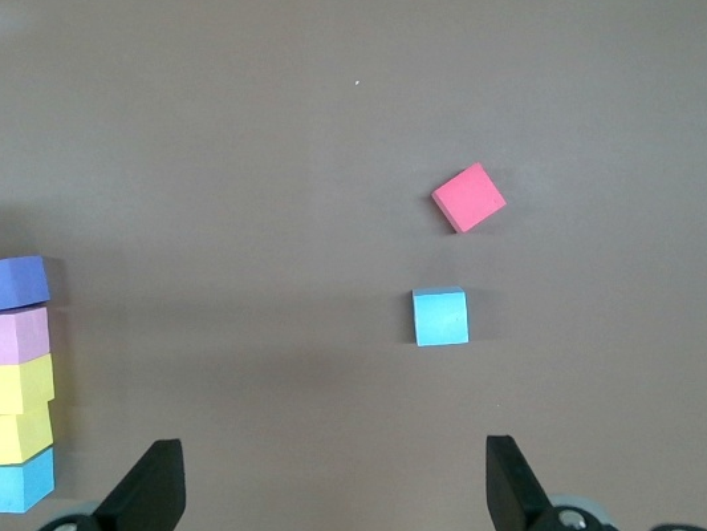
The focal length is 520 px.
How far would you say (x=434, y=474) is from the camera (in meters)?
0.67

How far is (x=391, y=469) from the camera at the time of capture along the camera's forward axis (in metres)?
0.67

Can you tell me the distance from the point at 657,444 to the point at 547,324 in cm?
20.9

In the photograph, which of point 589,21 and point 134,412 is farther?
point 134,412

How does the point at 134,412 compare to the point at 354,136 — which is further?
the point at 134,412

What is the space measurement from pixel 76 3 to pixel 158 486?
0.72 m

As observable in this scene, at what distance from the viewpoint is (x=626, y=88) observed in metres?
0.61

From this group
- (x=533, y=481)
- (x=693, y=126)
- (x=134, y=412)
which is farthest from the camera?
(x=134, y=412)

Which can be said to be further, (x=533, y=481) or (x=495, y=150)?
(x=495, y=150)

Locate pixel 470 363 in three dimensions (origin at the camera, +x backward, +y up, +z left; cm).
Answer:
(-65.3, -12.4, -14.9)

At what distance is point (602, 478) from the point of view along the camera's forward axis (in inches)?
25.56

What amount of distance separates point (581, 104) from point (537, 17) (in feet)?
0.39

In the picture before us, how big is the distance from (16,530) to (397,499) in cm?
52.8

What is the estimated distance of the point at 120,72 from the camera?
2.172ft

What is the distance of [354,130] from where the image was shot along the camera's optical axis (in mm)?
643

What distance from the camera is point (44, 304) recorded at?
69.5 centimetres

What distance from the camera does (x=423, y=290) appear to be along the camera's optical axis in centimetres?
65.1

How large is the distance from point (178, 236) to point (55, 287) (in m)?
0.18

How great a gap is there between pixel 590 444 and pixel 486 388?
0.15 metres

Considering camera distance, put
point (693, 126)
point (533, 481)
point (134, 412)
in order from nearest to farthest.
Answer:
point (533, 481) → point (693, 126) → point (134, 412)

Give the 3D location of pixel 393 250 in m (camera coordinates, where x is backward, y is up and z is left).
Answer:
(-0.651, 0.020, -0.051)

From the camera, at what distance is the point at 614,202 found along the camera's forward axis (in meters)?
0.62

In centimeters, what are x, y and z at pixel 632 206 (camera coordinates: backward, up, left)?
(-62.1, 7.3, -34.5)
